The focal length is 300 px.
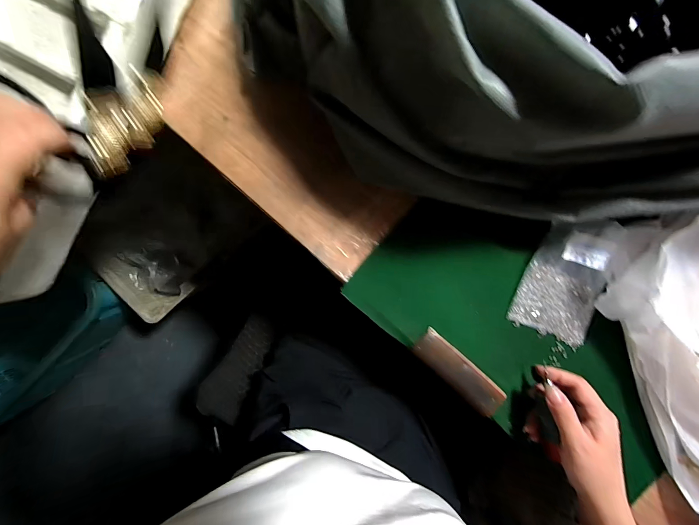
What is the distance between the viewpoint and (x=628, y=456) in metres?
0.366

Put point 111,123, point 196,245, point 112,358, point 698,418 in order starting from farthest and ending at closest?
point 112,358 → point 196,245 → point 698,418 → point 111,123

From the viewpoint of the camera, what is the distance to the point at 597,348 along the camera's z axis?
1.150 feet

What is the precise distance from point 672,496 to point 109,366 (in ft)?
4.649

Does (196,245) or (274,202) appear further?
(196,245)

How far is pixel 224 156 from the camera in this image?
0.332 meters

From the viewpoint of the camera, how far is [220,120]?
33.1 centimetres

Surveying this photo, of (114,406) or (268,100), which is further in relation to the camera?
(114,406)

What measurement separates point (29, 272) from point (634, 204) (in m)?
0.545

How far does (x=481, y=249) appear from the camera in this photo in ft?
1.134

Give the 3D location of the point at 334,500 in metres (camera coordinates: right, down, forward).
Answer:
(-0.011, 0.179, 0.229)

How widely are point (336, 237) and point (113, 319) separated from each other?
42.50 inches

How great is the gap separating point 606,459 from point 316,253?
1.129 ft

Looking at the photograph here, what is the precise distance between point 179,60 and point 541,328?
19.48 inches

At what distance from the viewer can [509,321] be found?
34.4 cm

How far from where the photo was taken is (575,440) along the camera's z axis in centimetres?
28.4

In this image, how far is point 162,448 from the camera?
3.663 ft

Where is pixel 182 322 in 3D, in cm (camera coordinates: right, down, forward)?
(-59.8, 21.5, 109.0)

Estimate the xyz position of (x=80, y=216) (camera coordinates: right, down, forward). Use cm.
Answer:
(-27.3, -4.7, 30.8)

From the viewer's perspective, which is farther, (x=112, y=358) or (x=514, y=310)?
(x=112, y=358)

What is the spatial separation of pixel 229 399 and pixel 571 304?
1.891 ft

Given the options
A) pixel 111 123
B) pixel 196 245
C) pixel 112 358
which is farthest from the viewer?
pixel 112 358

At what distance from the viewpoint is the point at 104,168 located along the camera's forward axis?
0.544 ft
